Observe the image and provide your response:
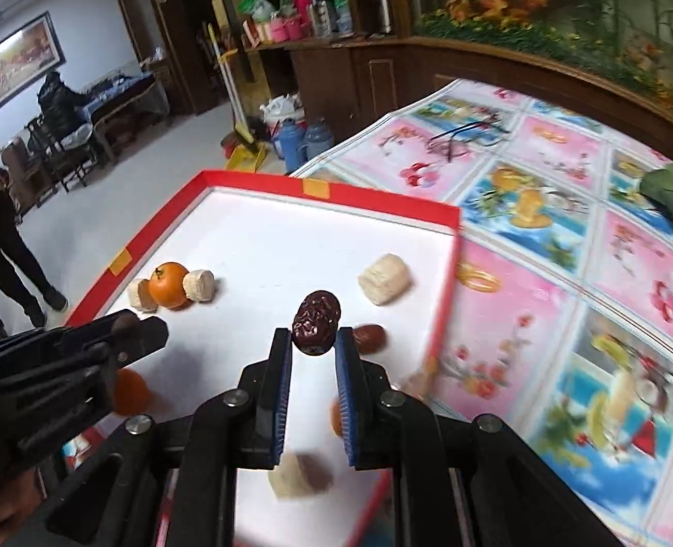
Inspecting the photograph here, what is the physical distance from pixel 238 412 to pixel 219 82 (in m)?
4.20

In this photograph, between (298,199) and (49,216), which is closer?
(298,199)

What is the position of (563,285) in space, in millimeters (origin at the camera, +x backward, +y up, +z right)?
(-200, -12, 175)

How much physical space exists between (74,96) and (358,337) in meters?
3.76

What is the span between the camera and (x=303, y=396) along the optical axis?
17.3 cm

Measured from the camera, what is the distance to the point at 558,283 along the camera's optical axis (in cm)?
20.2

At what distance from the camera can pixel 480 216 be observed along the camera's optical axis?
10.24 inches

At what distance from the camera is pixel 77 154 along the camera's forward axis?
7.771ft

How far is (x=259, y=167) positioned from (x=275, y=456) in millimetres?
2007

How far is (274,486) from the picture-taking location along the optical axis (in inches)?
4.92

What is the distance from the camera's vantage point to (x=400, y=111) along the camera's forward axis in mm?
400

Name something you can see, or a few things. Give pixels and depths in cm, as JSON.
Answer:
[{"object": "wrinkled red date", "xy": [315, 321], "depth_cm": 12.0}, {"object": "patterned tablecloth", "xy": [573, 289], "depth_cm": 19.6}]

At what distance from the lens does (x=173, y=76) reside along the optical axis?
2.72m

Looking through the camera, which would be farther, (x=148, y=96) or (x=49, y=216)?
(x=148, y=96)

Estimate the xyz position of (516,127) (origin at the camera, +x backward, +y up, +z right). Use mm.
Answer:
(-358, 197, 255)

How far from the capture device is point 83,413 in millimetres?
75

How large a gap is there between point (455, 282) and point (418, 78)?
1284 mm
